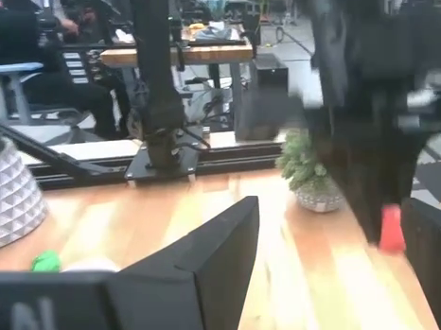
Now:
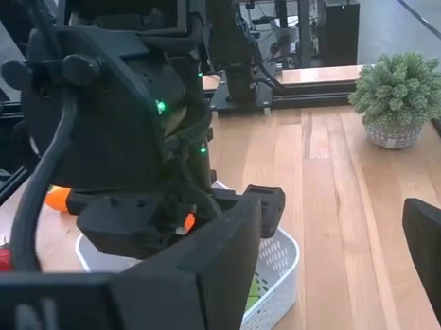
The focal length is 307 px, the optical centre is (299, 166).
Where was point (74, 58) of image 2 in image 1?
moved
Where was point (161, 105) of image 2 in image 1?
moved
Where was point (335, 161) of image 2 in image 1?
[265, 229]
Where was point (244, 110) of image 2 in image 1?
[166, 177]
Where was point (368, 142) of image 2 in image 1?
[298, 207]
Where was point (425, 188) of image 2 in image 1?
[357, 251]
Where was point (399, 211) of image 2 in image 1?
[333, 280]
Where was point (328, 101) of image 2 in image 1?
[257, 165]
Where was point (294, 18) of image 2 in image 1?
[227, 79]
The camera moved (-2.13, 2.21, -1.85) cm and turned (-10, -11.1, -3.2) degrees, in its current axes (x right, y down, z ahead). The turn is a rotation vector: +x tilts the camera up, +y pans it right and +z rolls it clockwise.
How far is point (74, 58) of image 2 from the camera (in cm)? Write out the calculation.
Match in image 1: it moved, so can't triangulate
Estimated depth ~ 13.2 cm
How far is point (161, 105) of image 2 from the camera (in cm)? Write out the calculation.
Match in image 1: it moved, so can't triangulate
Estimated depth ~ 15.4 cm
